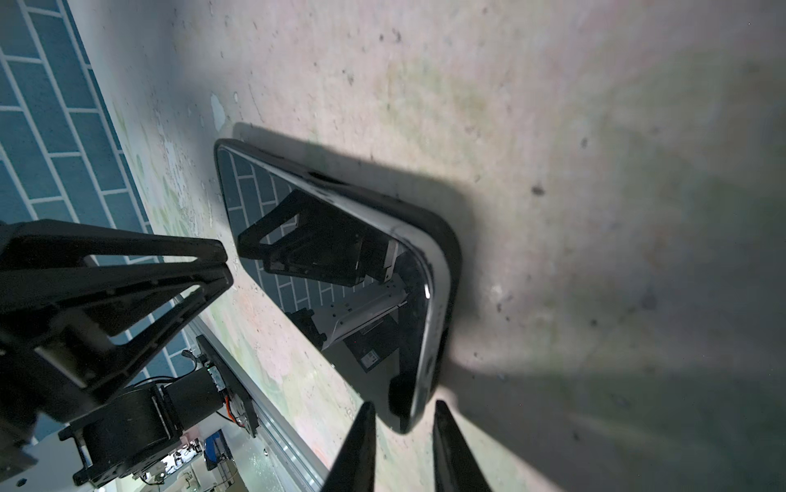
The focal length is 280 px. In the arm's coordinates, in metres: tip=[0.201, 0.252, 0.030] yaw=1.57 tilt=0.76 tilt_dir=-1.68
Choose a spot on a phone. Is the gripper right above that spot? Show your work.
Phone: pixel (350, 257)
Going straight down, the gripper lands at: (399, 414)
Offset right in the picture ≈ -0.024 m
Offset up in the picture ≈ 0.046 m
Picture right, in the arm's axes = (cos(yaw), sin(yaw)) = (cos(1.57), sin(1.57)) = (0.001, 1.000)
Picture up, in the arm's axes = (-sin(yaw), cos(yaw)) = (-1.000, 0.001)
Move = offset right · picture right + offset up · picture up = -0.024 · (0.001, 1.000) + 0.046 · (-1.000, 0.001) = (-0.046, -0.024) m
Goal = tip + move = (0.201, 0.252) + (-0.046, -0.024) = (0.155, 0.228) m
Distance to move = √((-0.046)² + (-0.024)²) = 0.052 m
Lined up (within 0.02 m)? 0.052 ≥ 0.02, so no
